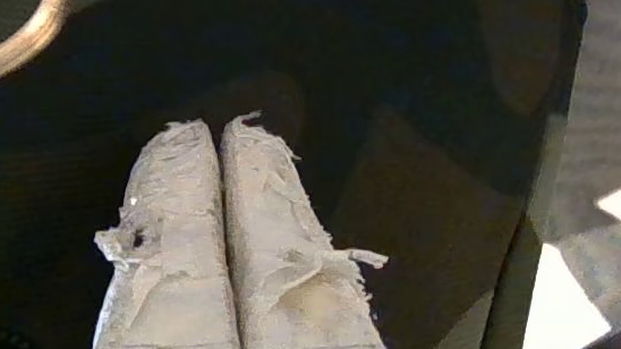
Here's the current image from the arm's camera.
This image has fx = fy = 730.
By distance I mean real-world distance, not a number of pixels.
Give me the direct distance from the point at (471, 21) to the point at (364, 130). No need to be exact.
5 cm.
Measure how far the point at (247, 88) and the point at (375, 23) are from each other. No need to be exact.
4 cm.
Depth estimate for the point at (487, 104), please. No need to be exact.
19 cm.
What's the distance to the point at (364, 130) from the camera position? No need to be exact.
17 cm.
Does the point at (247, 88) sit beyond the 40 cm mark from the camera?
No.
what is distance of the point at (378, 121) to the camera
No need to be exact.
17 cm.
